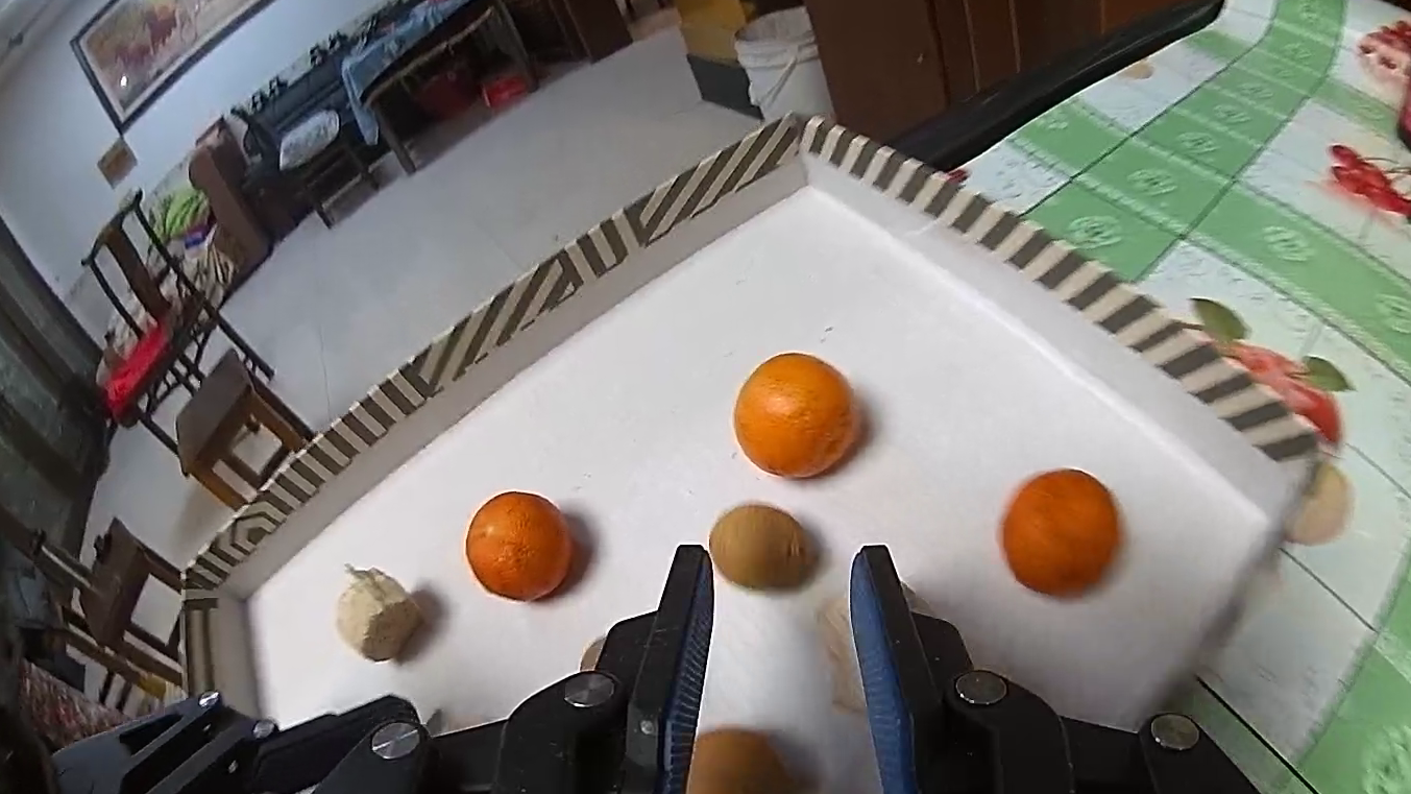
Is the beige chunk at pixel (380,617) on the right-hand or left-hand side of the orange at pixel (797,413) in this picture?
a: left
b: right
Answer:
a
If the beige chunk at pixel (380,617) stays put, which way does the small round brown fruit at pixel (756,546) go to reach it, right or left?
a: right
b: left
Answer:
b
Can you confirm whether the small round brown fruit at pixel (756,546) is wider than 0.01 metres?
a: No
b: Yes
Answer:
b
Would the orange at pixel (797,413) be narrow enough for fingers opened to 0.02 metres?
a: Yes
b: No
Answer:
b
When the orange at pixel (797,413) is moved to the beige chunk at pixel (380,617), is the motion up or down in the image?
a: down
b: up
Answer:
a
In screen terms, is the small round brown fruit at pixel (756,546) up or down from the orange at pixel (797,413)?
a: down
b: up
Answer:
a
